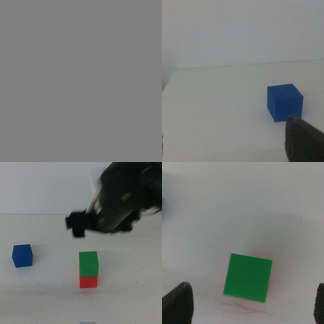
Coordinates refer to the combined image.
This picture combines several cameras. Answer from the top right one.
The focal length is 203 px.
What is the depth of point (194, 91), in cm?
53.3
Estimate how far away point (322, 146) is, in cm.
8.3
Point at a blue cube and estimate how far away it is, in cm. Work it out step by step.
Pixel: (285, 103)
Edge pixels: (267, 104), (302, 100)
Apparent span = sqrt((302 - 267)**2 + (104 - 100)**2) = 35 px
Physical span ~ 6.9 cm
Depth = focal length * physical span / apparent span = 203 * 6.9 / 35 = 40.0 cm
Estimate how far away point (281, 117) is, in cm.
38.1
